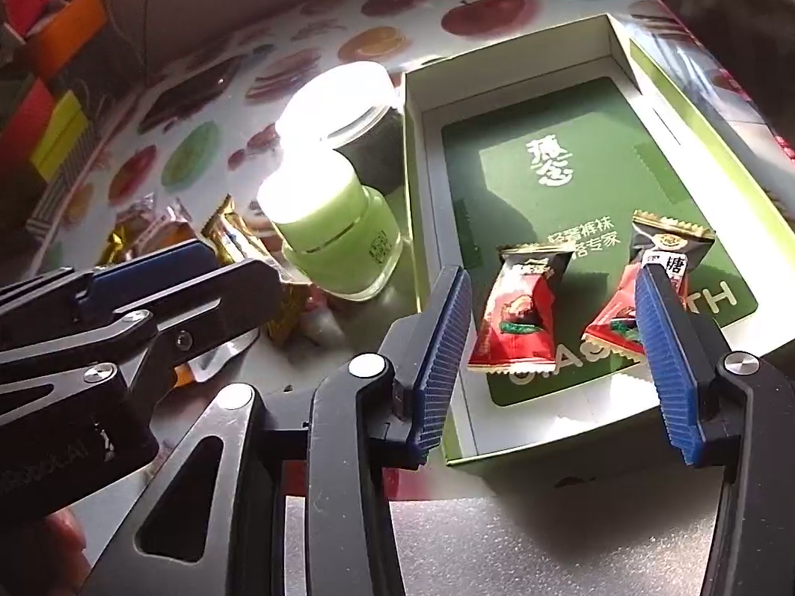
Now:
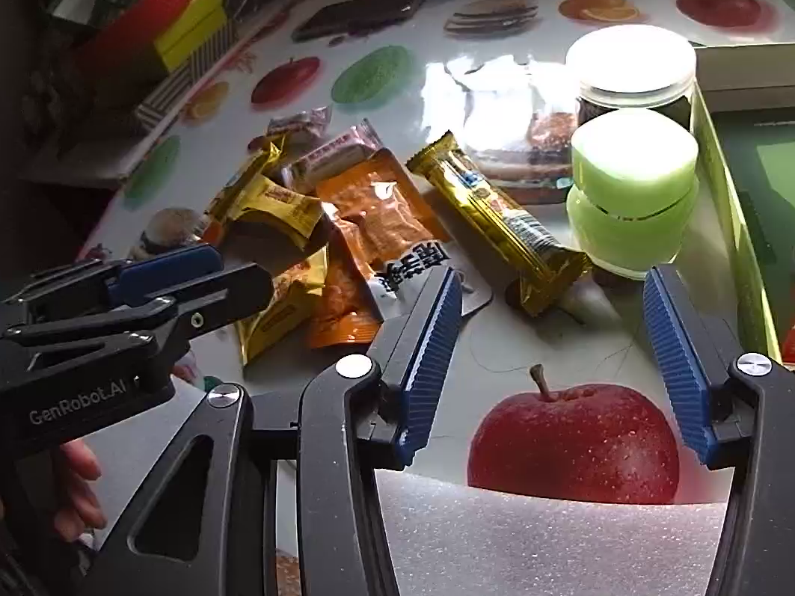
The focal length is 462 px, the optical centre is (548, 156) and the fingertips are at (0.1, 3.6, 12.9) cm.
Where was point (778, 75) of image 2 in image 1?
[511, 71]
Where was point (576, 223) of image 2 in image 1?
[293, 261]
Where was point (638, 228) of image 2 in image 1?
[320, 257]
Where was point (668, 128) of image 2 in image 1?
[334, 164]
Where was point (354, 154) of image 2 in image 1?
[168, 231]
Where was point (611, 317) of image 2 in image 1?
[338, 336]
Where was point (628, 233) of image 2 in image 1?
[321, 262]
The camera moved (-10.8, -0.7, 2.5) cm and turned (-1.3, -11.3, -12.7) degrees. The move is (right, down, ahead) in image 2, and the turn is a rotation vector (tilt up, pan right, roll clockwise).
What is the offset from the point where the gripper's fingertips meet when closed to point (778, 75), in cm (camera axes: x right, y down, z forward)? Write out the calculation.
Same point in image 1: (511, 71)
Lens distortion: too large to triangulate
Depth by eye ~ 28.5 cm
Right of the camera ~ 15.8 cm
Down from the camera ~ -5.6 cm
Offset = (right, down, depth) - fingertips = (15.8, -5.6, 28.5) - (0.1, 3.6, 12.9) = (15.7, -9.2, 15.6) cm
Between the fingers? no
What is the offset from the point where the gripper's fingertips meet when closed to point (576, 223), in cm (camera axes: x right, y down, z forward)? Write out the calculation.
Same point in image 1: (293, 261)
Lens distortion: too large to triangulate
Depth by eye ~ 20.3 cm
Right of the camera = (x - centre x) * depth / focal length = (576 - 548) * 20.3 / 462 = 1.2 cm
Down from the camera = (y - centre y) * depth / focal length = (223 - 156) * 20.3 / 462 = 2.9 cm
Offset = (right, down, depth) - fingertips = (1.2, 2.9, 20.3) - (0.1, 3.6, 12.9) = (1.1, -0.7, 7.4) cm
Between the fingers? no
